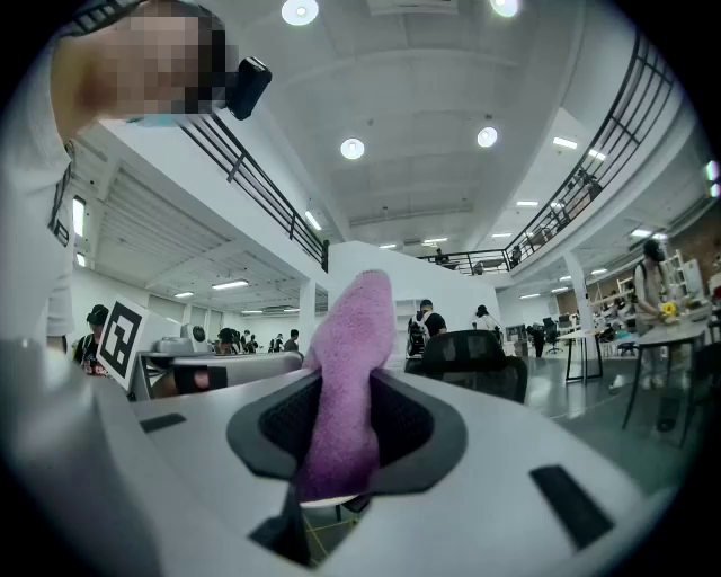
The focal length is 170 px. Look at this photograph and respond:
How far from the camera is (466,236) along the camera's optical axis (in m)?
6.204

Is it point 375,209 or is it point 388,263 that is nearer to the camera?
point 388,263

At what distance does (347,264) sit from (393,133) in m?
3.396

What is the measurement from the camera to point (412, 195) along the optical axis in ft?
16.382

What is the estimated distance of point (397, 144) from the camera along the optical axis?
11.269 feet

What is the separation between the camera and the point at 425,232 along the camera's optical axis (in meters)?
6.526

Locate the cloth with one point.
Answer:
(344, 384)

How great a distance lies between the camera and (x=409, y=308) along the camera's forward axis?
10.481 ft

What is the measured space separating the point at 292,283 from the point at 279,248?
4.652ft

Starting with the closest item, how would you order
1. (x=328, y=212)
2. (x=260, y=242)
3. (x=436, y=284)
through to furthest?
(x=260, y=242) → (x=436, y=284) → (x=328, y=212)

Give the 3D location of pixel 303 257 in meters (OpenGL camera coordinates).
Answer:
(-0.874, 0.546, -2.888)

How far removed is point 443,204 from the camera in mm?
5183

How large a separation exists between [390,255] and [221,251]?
3144 millimetres

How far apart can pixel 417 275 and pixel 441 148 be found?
348.2 centimetres

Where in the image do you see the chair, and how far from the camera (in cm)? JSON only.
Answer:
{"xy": [472, 355], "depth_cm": 52.3}

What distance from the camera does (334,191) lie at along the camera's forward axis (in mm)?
4819

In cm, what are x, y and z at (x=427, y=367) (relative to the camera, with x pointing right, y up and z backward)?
(28.9, -31.0, -59.7)

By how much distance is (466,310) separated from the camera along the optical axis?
293.3 centimetres

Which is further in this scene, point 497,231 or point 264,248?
point 497,231
